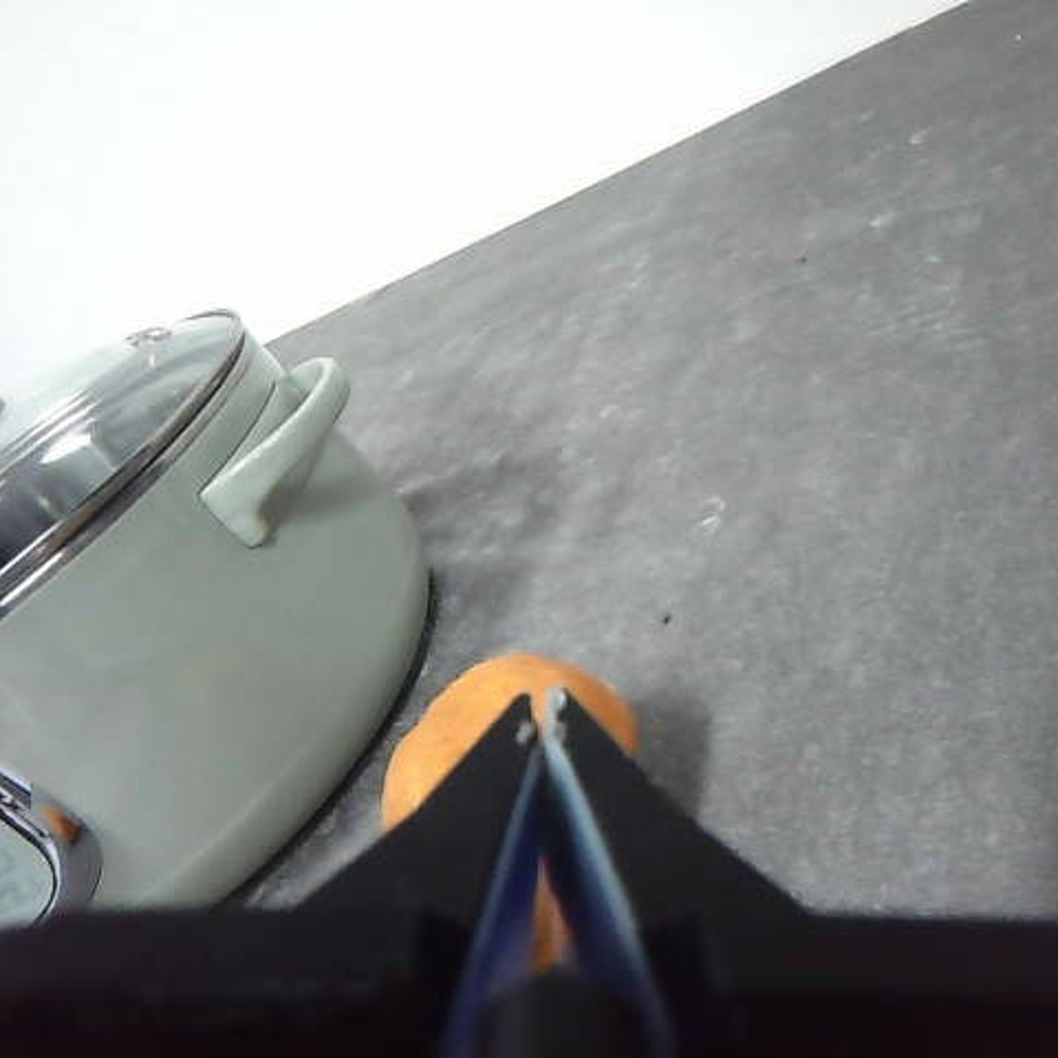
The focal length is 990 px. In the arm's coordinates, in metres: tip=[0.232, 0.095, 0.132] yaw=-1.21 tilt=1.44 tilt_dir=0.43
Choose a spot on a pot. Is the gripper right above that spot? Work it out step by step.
Pot: at (153, 664)
Spot straight below the gripper: below the image
Offset right in the image ≈ -0.146 m
Offset up in the image ≈ 0.133 m
Image right, in the arm's axes = (cos(yaw), sin(yaw)) = (cos(-1.21), sin(-1.21)) = (0.353, -0.936)
Image up, in the arm's axes = (-sin(yaw), cos(yaw)) = (0.936, 0.353)
Move = offset right * image right + offset up * image up = -0.146 * (0.353, -0.936) + 0.133 * (0.936, 0.353) = (0.073, 0.184) m
Target = tip + move = (0.232, 0.095) + (0.073, 0.184) = (0.305, 0.279) m
Length of the move = sqrt(0.073^2 + 0.184^2) = 0.198 m
Lined up (within 0.02 m)? 0.198 >= 0.02, so no
